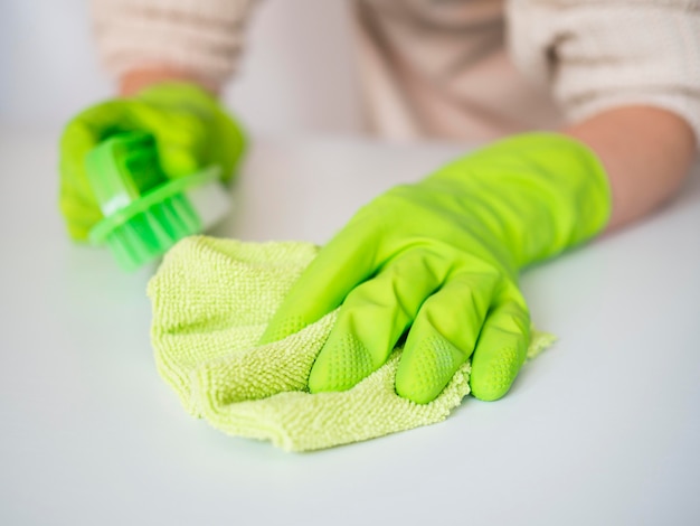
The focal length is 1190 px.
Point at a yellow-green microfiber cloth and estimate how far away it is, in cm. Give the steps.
Location: (268, 374)
Edges: (148, 290), (426, 424)
Size in the image = √((426 − 148)² + (424 − 290)²) = 309 px
True size ≈ 18.6 cm
Distance from the camera = focal length × true size ÷ size in the image = 1190 × 18.6 ÷ 309 = 71.6 cm
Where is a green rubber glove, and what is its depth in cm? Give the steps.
Location: (448, 268)
Edges: (311, 372), (596, 160)
Size in the image = √((596 − 311)² + (372 − 160)²) = 355 px
True size ≈ 23.3 cm
Distance from the camera = focal length × true size ÷ size in the image = 1190 × 23.3 ÷ 355 = 78.1 cm
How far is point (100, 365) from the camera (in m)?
0.771
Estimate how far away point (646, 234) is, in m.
0.971
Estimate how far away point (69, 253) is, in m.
0.950
